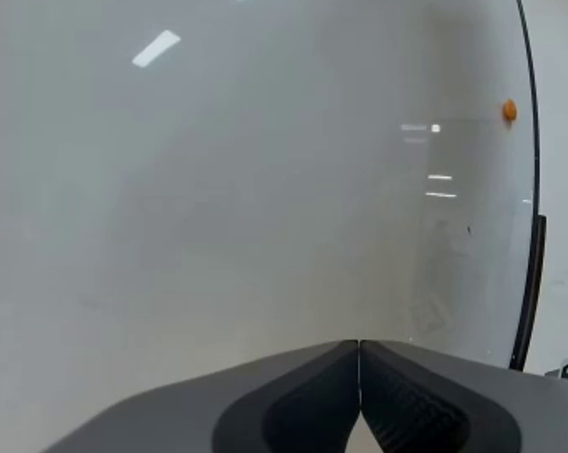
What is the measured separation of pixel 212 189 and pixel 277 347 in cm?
10.2

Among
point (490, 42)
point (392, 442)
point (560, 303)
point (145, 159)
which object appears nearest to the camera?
point (392, 442)

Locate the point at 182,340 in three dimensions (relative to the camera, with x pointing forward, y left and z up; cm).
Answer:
(14.1, 6.0, -6.4)

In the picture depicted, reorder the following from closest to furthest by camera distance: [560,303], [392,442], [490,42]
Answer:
1. [392,442]
2. [490,42]
3. [560,303]

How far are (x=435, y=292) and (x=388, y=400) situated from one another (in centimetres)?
15.4

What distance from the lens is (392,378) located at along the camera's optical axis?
75 mm

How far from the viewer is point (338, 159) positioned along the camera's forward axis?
16.2cm

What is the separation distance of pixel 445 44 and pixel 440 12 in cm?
4.5

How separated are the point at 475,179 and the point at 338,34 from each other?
7.72 inches

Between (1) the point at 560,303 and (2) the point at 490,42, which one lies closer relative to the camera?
(2) the point at 490,42

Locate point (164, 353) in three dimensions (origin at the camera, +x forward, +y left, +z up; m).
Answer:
(0.138, 0.071, -0.071)

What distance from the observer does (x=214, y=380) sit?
0.077 metres

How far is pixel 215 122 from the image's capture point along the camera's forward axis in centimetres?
14.2

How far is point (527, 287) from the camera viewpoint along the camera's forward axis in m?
0.264

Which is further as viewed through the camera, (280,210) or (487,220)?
(487,220)

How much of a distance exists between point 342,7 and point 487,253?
290 millimetres

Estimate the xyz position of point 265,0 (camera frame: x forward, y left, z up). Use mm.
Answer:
(142, 24, 153)

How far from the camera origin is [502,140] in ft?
0.737

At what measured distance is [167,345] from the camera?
13.9 centimetres

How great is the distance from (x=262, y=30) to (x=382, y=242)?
0.169m

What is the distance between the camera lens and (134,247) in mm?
135

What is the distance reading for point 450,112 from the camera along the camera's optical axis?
0.193 m
